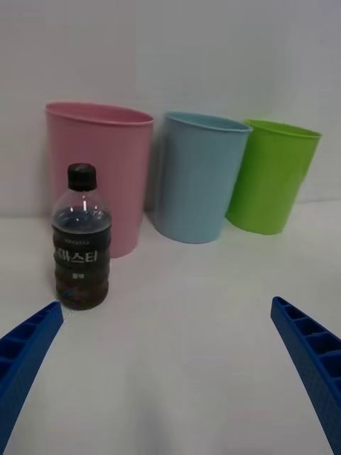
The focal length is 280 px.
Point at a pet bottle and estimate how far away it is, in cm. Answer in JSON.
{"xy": [82, 245], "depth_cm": 31.2}
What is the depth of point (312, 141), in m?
0.54
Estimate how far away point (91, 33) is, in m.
0.45
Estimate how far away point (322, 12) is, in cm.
57.3
